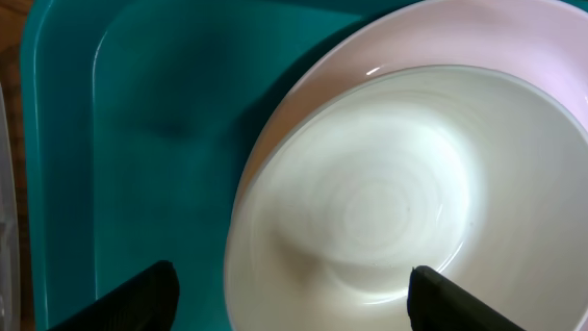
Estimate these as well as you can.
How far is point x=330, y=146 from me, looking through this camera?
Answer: I'd say 132 mm.
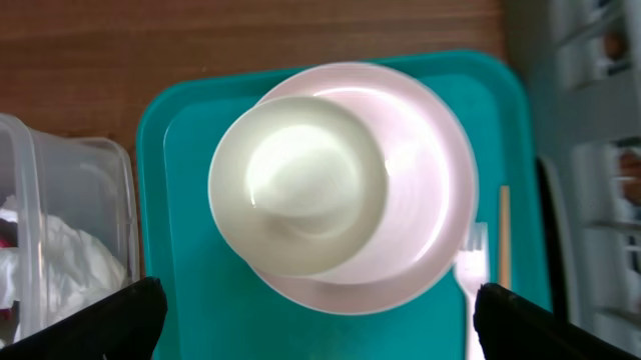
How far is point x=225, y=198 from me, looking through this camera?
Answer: I'd say 233 mm.
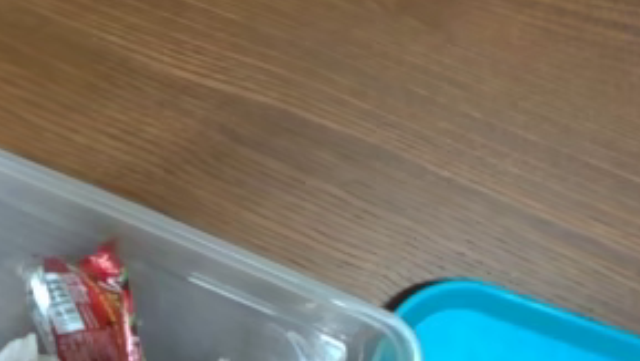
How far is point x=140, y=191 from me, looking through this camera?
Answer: I'd say 406 mm.
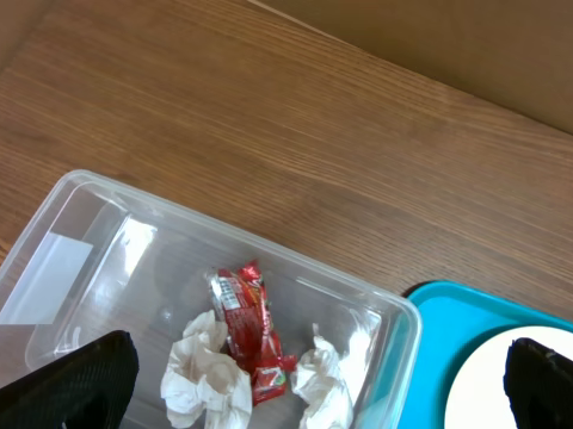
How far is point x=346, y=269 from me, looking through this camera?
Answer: I'd say 401 mm.
